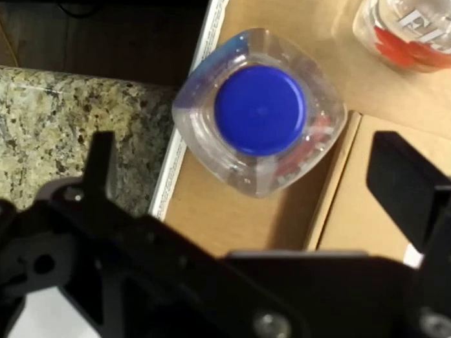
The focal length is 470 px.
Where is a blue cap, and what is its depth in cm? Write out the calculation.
Location: (259, 99)
Edges: (214, 110), (306, 110)
Size in the image = 306 - 214 = 92 px
Real size ≈ 2.9 cm
Distance = focal length · real size / size in the image = 470 · 2.9 / 92 = 14.8 cm
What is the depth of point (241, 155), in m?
0.160
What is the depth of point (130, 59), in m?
1.244
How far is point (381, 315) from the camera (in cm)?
8.1
